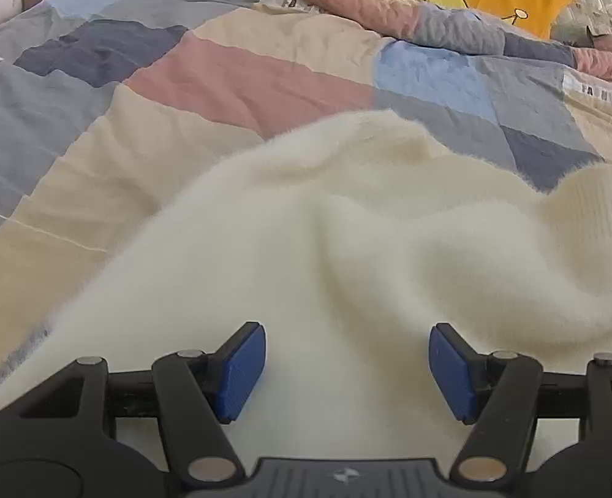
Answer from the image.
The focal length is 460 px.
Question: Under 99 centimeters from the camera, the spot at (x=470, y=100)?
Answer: Yes.

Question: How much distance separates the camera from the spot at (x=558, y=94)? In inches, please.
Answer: 25.7

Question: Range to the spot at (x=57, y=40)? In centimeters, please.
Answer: 45.9

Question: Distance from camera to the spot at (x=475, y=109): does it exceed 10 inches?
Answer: Yes.

